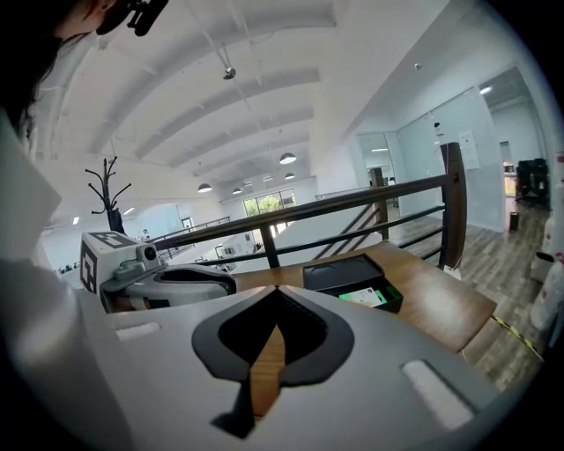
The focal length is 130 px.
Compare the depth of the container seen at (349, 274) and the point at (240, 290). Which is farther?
The point at (240, 290).
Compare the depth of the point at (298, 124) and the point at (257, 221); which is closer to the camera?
The point at (257, 221).
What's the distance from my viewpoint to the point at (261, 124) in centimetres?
Around 349 centimeters.
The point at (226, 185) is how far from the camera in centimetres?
Around 580 centimeters.
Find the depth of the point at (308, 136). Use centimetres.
Around 448 centimeters.
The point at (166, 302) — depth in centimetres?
Around 9 centimeters.
